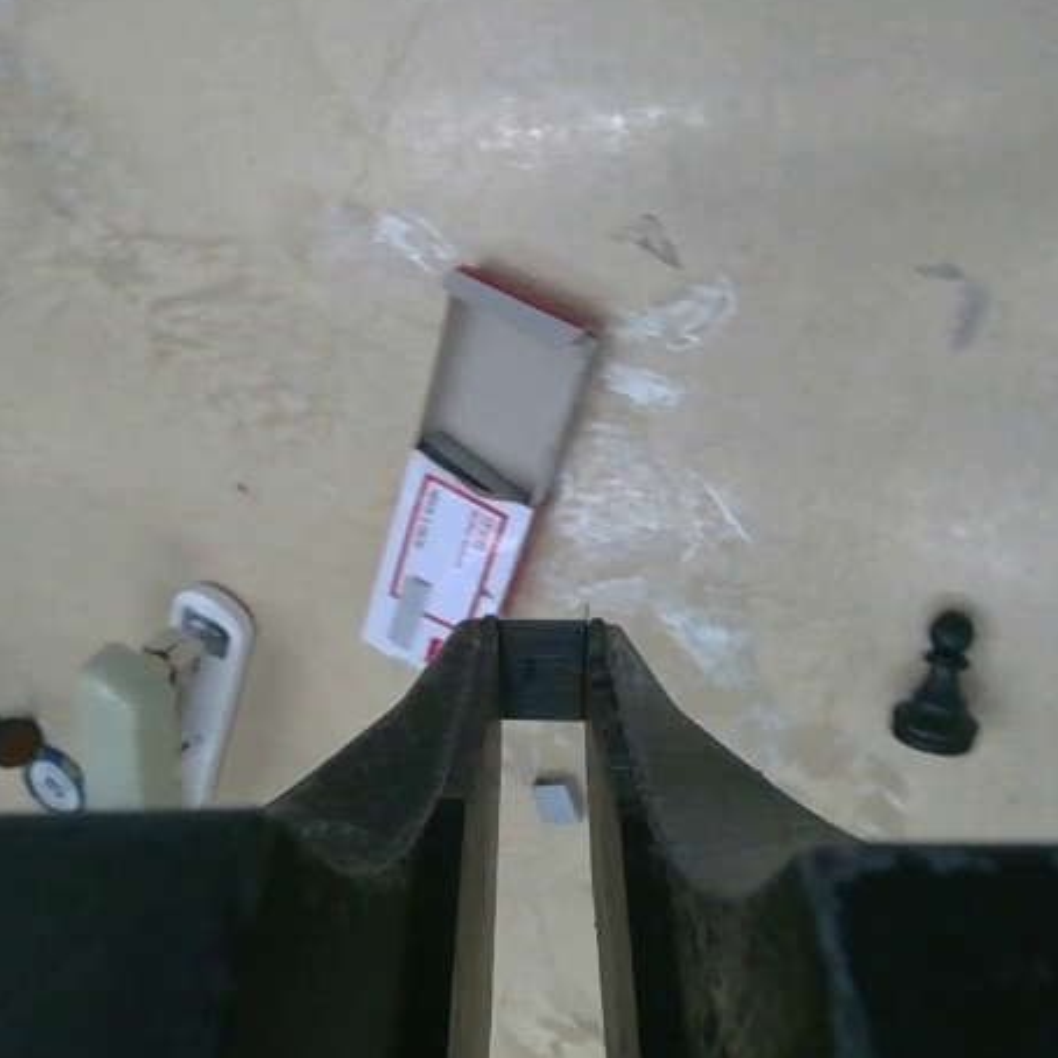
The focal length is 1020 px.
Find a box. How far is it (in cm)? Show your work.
Pixel: (518, 353)
Edge pixels: (408, 458), (548, 491)
Size in pixels = sqrt((548 - 408)**2 + (491 - 458)**2) = 144 px
Actual size ~ 4.0 cm
Depth = focal length * actual size / size in pixels = 1020 * 4.0 / 144 = 28.3 cm
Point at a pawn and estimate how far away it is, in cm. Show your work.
Pixel: (937, 728)
Edge pixels: (934, 623), (934, 753)
Size in pixels = 753 - 623 = 130 px
Actual size ~ 3.3 cm
Depth = focal length * actual size / size in pixels = 1020 * 3.3 / 130 = 25.9 cm
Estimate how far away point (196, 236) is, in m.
0.292
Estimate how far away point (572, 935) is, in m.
0.343
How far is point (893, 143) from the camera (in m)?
0.211
